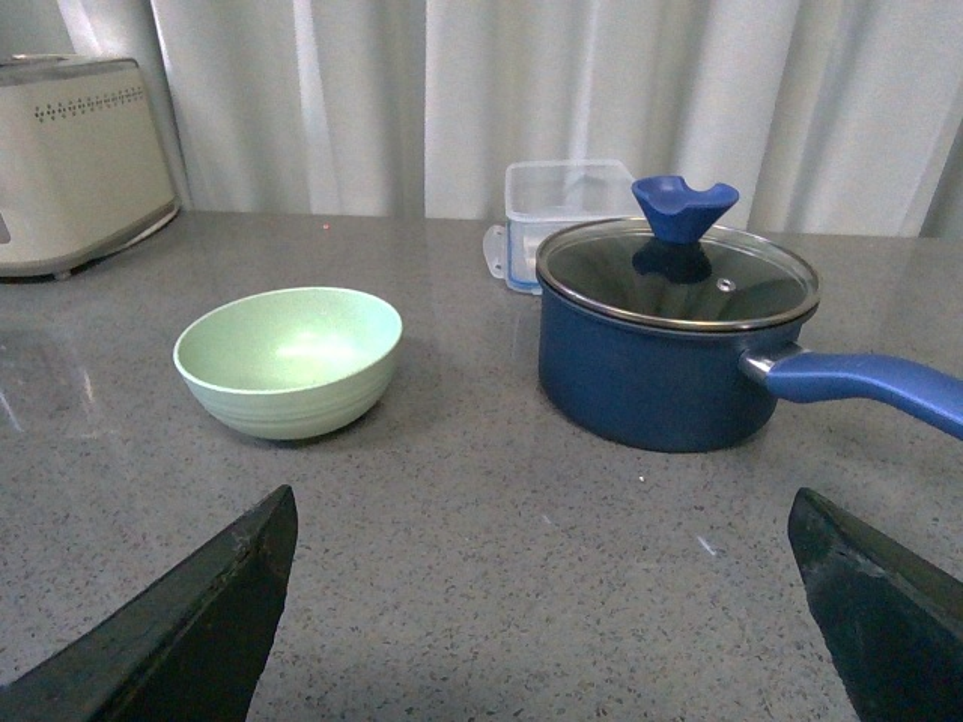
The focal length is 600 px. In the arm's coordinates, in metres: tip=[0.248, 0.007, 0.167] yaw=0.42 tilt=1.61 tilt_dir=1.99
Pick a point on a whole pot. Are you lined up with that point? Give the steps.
Whole pot: pixel (683, 364)
Where the gripper would land, going straight down: below the picture
Offset right in the picture ≈ 0.095 m
Offset up in the picture ≈ 0.201 m
Picture right, in the arm's axes = (cos(yaw), sin(yaw)) = (cos(0.42), sin(0.42)) = (0.913, 0.408)
Picture up, in the arm's axes = (-sin(yaw), cos(yaw)) = (-0.408, 0.913)
Move = offset right × picture right + offset up × picture up = 0.095 × (0.913, 0.408) + 0.201 × (-0.408, 0.913) = (0.005, 0.222) m
Goal = tip + move = (0.248, 0.007) + (0.005, 0.222) = (0.253, 0.229) m
Distance to move = √(0.005² + 0.222²) = 0.222 m
Lined up (within 0.02 m)? 0.222 ≥ 0.02, so no
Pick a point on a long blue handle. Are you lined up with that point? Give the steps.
Long blue handle: pixel (807, 376)
Where the gripper would land, going straight down: below the picture
Offset right in the picture ≈ 0.142 m
Offset up in the picture ≈ 0.168 m
Picture right, in the arm's axes = (cos(yaw), sin(yaw)) = (cos(0.42), sin(0.42)) = (0.913, 0.408)
Picture up, in the arm's axes = (-sin(yaw), cos(yaw)) = (-0.408, 0.913)
Move = offset right × picture right + offset up × picture up = 0.142 × (0.913, 0.408) + 0.168 × (-0.408, 0.913) = (0.061, 0.211) m
Goal = tip + move = (0.248, 0.007) + (0.061, 0.211) = (0.309, 0.218) m
Distance to move = √(0.061² + 0.211²) = 0.220 m
Lined up (within 0.02 m)? 0.220 ≥ 0.02, so no
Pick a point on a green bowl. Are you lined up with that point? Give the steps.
Green bowl: pixel (292, 361)
Where the gripper would land, going straight down: below the picture
Offset right in the picture ≈ -0.145 m
Offset up in the picture ≈ 0.293 m
Picture right, in the arm's axes = (cos(yaw), sin(yaw)) = (cos(0.42), sin(0.42)) = (0.913, 0.408)
Picture up, in the arm's axes = (-sin(yaw), cos(yaw)) = (-0.408, 0.913)
Move = offset right × picture right + offset up × picture up = -0.145 × (0.913, 0.408) + 0.293 × (-0.408, 0.913) = (-0.252, 0.208) m
Goal = tip + move = (0.248, 0.007) + (-0.252, 0.208) = (-0.004, 0.215) m
Distance to move = √((-0.252)² + 0.208²) = 0.327 m
Lined up (within 0.02 m)? 0.327 ≥ 0.02, so no
